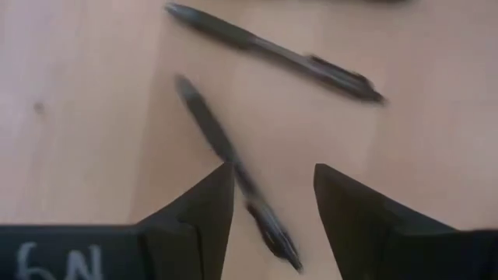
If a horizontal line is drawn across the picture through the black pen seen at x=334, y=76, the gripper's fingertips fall below it.
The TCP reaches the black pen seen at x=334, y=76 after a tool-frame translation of 1.6 inches right, 1.5 inches up and 2.4 inches forward.
